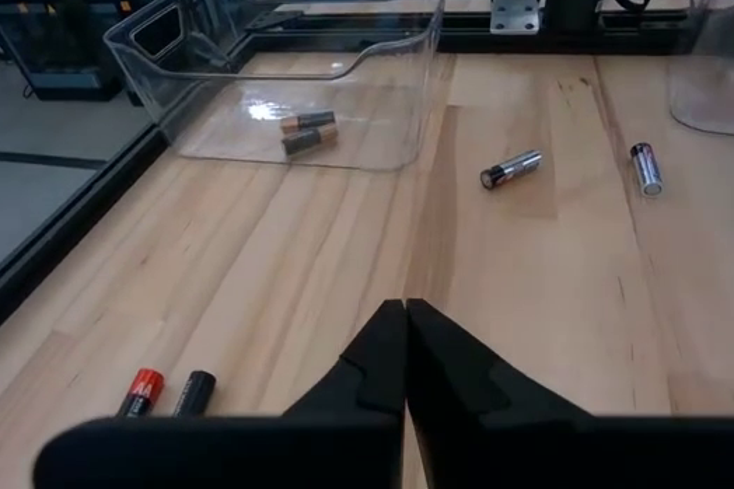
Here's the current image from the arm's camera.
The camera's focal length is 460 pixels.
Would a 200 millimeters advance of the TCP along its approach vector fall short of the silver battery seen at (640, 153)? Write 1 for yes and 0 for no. 1
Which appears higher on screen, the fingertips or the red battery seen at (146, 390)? the fingertips
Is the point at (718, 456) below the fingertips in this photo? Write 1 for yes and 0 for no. 1
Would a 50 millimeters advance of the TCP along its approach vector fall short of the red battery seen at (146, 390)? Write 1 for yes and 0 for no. 1
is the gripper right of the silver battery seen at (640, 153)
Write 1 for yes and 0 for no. 0
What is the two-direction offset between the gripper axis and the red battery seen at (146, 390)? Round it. left by 5 inches / down by 4 inches
